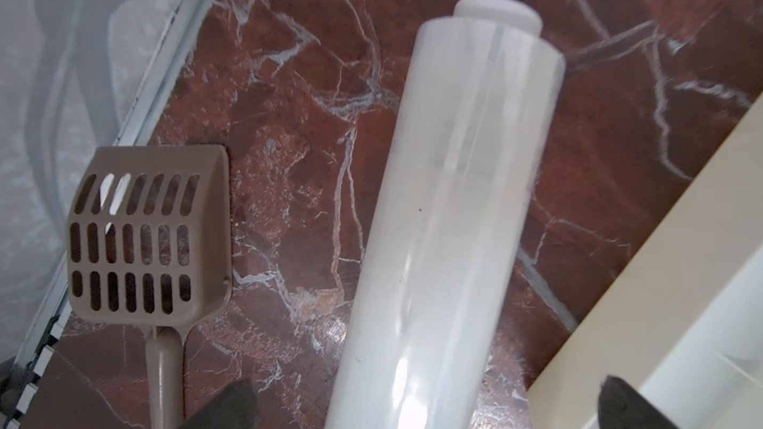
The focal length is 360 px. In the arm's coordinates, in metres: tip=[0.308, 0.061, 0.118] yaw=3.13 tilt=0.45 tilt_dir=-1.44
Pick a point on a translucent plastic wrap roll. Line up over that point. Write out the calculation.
Translucent plastic wrap roll: pixel (484, 73)
Going straight down, the gripper lands at: (431, 330)
Offset right in the picture ≈ 0.020 m
Offset up in the picture ≈ 0.092 m
Picture right, in the arm's axes = (cos(yaw), sin(yaw)) = (cos(3.13), sin(3.13)) = (-1.000, 0.012)
Picture up, in the arm's axes = (-sin(yaw), cos(yaw)) = (-0.012, -1.000)
Move = offset right * picture right + offset up * picture up = 0.020 * (-1.000, 0.012) + 0.092 * (-0.012, -1.000) = (-0.021, -0.092) m
New position = tip + move = (0.308, 0.061) + (-0.021, -0.092) = (0.287, -0.031) m
Length of the move = sqrt((-0.021)^2 + (-0.092)^2) = 0.094 m
Lined up to begin with (within 0.02 m)? 0.094 >= 0.02, so no
